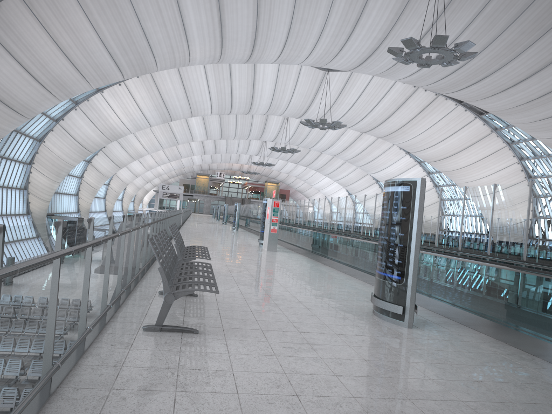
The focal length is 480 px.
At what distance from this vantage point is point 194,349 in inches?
165

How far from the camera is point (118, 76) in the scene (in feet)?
96.3

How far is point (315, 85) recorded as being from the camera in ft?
143

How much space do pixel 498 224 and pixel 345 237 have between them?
422 centimetres

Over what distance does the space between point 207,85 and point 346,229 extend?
95.9 feet

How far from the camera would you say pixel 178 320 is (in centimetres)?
519

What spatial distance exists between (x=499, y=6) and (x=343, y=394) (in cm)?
2750

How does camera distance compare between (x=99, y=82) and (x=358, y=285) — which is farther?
(x=99, y=82)

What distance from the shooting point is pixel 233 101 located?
45.5 m

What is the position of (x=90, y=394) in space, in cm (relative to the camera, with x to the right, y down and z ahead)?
(-117, 118, 301)

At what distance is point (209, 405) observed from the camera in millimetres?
3023

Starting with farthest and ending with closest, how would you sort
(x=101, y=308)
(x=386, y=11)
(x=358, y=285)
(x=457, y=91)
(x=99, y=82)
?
(x=457, y=91) > (x=99, y=82) > (x=386, y=11) > (x=358, y=285) > (x=101, y=308)

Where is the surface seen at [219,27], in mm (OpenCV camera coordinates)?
(-3134, -9972, 26598)

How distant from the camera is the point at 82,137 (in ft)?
141

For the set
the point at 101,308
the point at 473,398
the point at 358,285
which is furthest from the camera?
the point at 358,285

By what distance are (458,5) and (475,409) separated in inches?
1050

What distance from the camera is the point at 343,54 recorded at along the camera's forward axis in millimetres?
30630

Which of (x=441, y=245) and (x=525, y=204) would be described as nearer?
(x=525, y=204)

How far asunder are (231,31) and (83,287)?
83.3 ft

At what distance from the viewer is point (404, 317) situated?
5.98m

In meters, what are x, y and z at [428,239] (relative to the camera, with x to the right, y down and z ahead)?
(3.53, 0.76, 11.07)

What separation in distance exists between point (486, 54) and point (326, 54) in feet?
31.4

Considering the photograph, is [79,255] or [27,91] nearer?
[79,255]
